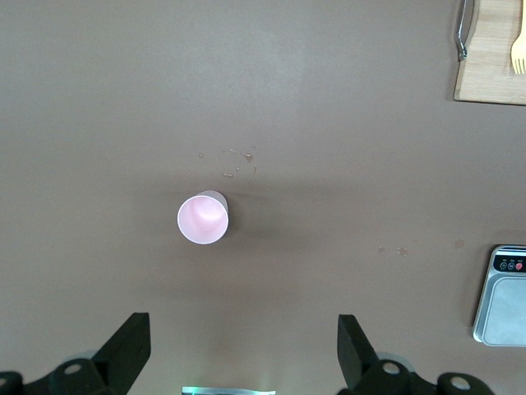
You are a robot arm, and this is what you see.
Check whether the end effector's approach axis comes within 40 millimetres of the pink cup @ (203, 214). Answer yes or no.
No.
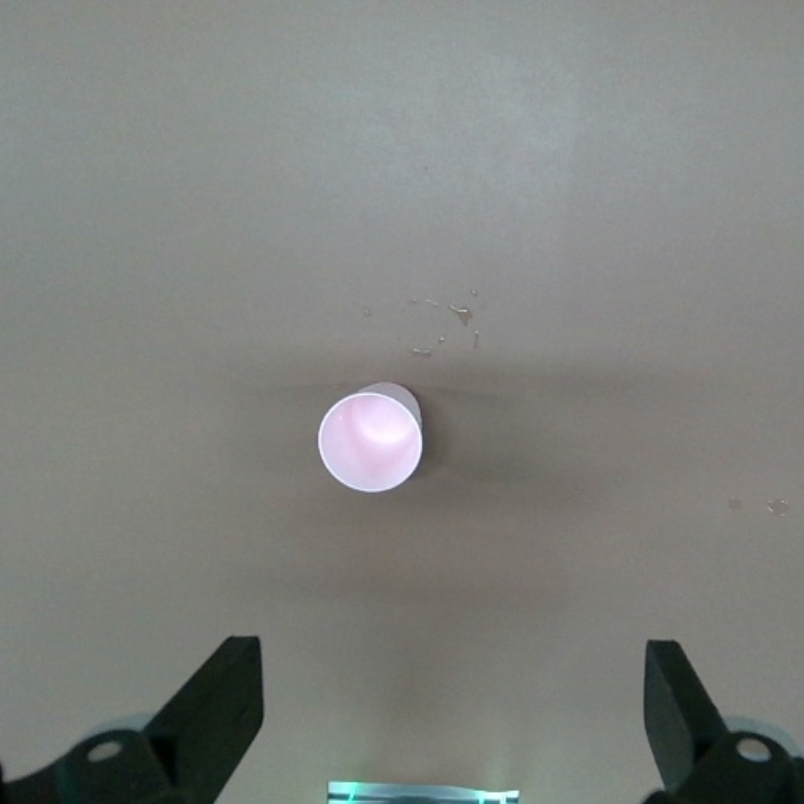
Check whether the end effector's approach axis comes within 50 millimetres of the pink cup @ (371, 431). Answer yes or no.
No.
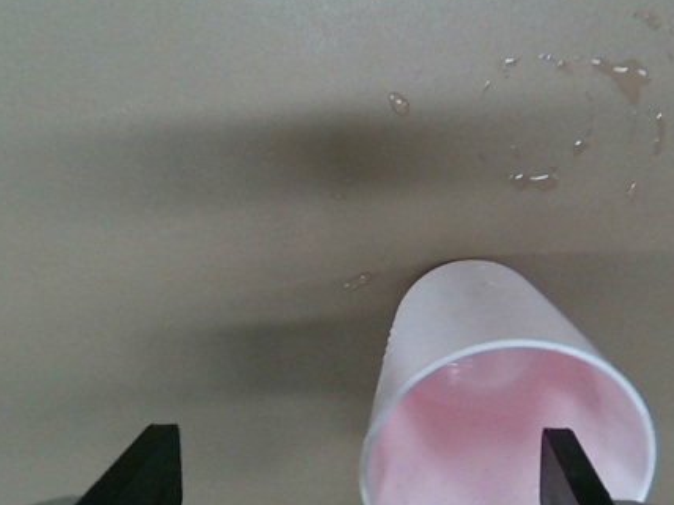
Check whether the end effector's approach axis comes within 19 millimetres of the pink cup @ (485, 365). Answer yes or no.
No.
